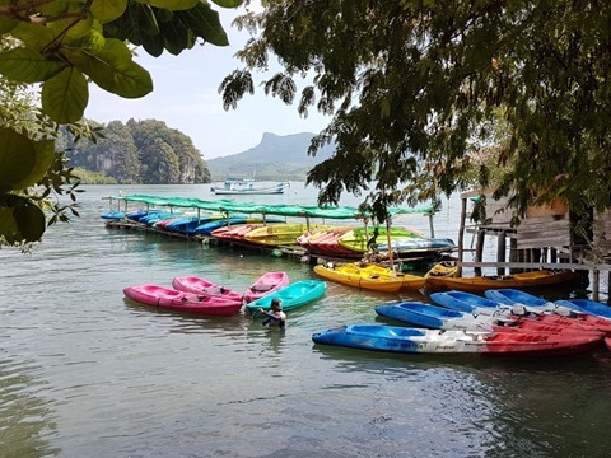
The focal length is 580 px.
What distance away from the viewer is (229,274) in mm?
25894

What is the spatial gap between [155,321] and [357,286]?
24.7 ft

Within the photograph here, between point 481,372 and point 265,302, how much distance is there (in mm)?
7084

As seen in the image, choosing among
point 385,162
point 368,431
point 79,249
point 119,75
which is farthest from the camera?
point 79,249

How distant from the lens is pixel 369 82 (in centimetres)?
490

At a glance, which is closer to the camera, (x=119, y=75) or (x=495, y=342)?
(x=119, y=75)

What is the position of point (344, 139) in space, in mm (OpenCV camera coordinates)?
(327, -751, 4872)

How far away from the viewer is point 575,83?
5.04m

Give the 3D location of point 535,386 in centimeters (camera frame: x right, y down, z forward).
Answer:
(434, 297, 1077)

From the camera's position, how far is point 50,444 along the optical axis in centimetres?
909

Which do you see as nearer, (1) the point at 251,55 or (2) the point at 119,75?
(2) the point at 119,75

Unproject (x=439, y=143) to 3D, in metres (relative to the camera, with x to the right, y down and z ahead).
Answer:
(1.29, -0.82, 5.51)

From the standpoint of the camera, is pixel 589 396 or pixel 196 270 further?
pixel 196 270

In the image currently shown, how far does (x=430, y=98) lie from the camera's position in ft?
13.9

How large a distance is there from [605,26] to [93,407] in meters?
9.78

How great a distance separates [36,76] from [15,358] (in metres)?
14.2

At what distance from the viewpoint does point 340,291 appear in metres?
20.8

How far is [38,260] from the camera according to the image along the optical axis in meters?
30.1

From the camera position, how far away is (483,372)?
11.6m

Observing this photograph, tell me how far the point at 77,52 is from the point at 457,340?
12.3 m

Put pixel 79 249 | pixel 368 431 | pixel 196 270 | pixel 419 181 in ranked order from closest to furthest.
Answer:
1. pixel 419 181
2. pixel 368 431
3. pixel 196 270
4. pixel 79 249

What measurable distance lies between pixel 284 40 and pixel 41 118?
2.05 m

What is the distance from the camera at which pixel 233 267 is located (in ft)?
90.9
